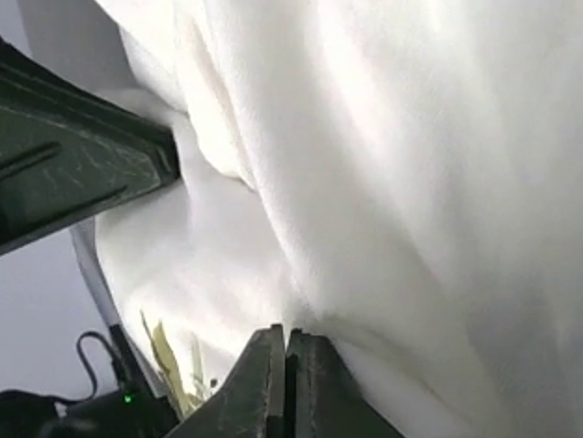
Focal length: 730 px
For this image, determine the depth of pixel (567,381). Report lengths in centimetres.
10.0 cm.
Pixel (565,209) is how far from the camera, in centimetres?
9.4 cm.
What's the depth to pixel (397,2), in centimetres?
10.9 cm.
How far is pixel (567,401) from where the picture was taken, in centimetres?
10.1 cm.
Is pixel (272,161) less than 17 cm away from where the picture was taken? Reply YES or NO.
YES.
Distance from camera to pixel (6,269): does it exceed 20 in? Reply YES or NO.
YES.
